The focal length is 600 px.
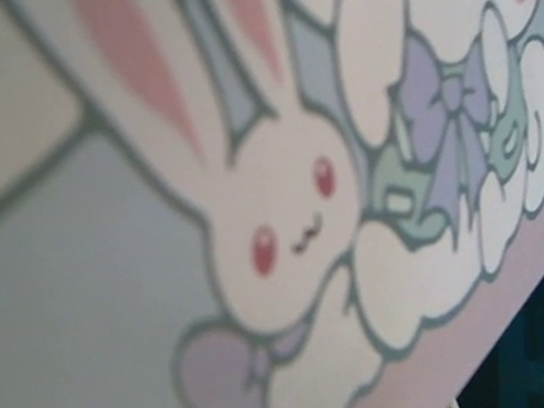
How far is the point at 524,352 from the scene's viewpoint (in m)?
0.602

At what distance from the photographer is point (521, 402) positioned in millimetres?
597

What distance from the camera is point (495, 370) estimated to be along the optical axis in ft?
1.988

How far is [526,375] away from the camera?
59.9 centimetres
